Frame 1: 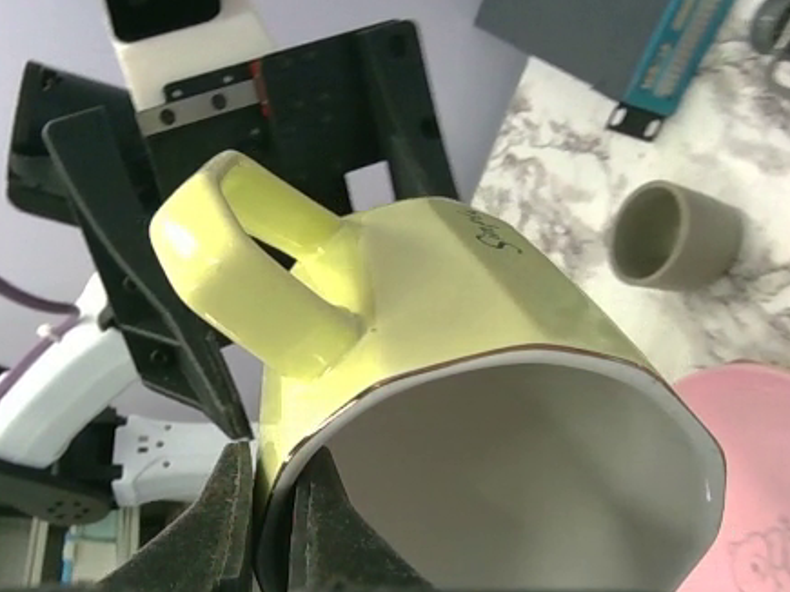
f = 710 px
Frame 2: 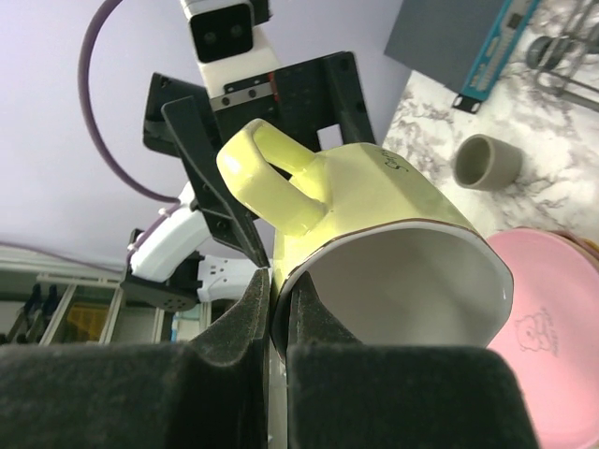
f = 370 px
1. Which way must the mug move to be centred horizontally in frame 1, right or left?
left
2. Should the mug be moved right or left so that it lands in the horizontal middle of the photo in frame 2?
left
